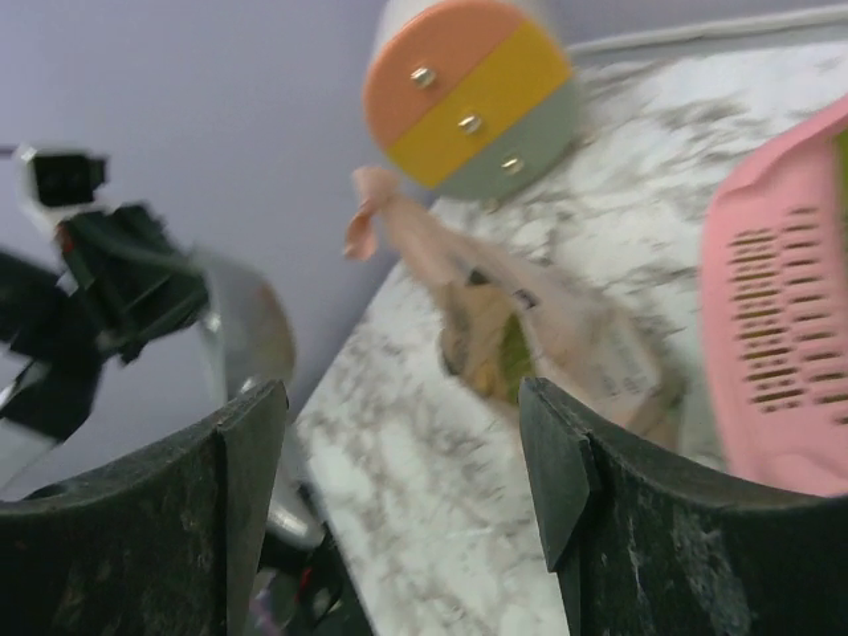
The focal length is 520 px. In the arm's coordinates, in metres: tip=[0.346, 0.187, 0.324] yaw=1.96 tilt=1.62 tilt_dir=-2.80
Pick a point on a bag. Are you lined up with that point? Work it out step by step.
Bag: at (520, 318)
Where the gripper would land, going straight down: (782, 594)
Error right in the picture ≈ -0.029 m
Error up in the picture ≈ 0.122 m
Picture right, in the arm's axes = (cos(yaw), sin(yaw)) = (cos(1.96), sin(1.96)) = (-0.379, 0.925)
Picture up, in the arm's axes = (-sin(yaw), cos(yaw)) = (-0.925, -0.379)
Move = error right × picture right + error up × picture up = -0.029 × (-0.379, 0.925) + 0.122 × (-0.925, -0.379) = (-0.102, -0.073) m
New position = tip + move = (0.346, 0.187) + (-0.102, -0.073) = (0.244, 0.114) m
Length of the move = √((-0.102)² + (-0.073)²) = 0.125 m
Lined up (within 0.02 m)? 0.125 ≥ 0.02, so no
